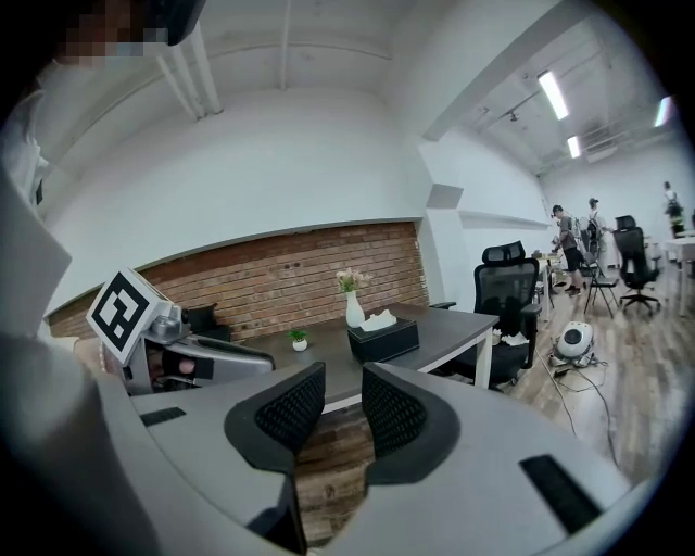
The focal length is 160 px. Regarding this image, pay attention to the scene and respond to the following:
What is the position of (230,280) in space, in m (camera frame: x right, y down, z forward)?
(-0.774, -0.019, 0.999)

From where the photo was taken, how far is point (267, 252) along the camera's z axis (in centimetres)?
107.3

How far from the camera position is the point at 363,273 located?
124.7 cm

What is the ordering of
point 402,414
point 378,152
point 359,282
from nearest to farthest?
1. point 402,414
2. point 359,282
3. point 378,152

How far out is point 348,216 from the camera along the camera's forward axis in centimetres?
109.2

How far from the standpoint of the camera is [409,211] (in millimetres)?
1235

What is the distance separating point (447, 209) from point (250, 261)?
170.0cm

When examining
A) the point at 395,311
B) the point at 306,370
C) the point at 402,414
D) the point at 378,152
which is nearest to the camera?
the point at 402,414

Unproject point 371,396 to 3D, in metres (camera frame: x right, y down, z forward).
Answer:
(0.018, 0.073, 0.093)

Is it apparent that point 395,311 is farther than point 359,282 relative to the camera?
Yes

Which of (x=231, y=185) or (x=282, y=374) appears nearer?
(x=282, y=374)

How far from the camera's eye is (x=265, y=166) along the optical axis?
0.943 metres

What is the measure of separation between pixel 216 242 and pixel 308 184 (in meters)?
0.721

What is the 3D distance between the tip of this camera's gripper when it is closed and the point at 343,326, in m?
0.869

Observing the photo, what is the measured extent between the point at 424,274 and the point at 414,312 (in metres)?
0.607

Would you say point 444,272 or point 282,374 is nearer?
point 282,374

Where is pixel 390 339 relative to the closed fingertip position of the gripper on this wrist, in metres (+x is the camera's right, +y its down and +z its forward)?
(0.149, 0.117, 0.366)

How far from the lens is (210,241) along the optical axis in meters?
0.847

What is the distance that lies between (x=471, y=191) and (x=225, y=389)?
2.397 m

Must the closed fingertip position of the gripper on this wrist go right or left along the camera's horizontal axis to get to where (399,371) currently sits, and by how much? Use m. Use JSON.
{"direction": "right", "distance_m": 0.042}

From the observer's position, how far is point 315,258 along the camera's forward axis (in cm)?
115.9

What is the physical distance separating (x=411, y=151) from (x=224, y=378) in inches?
68.96

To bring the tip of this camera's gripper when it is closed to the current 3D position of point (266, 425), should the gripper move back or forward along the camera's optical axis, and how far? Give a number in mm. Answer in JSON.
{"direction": "back", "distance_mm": 57}

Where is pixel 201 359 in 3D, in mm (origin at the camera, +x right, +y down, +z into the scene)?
(-129, 70, 113)

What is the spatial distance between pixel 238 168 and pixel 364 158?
3.165 ft

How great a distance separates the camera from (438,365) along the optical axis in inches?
17.70

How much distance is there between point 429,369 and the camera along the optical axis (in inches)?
17.33
